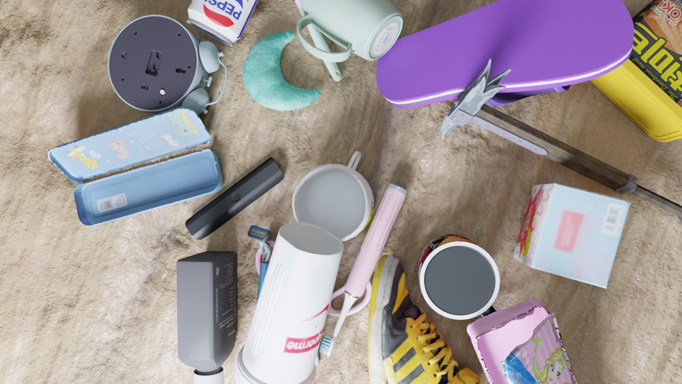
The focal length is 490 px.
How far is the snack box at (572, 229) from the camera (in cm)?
54.0
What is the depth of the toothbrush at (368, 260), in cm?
59.3
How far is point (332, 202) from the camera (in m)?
0.556
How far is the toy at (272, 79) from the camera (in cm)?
62.2
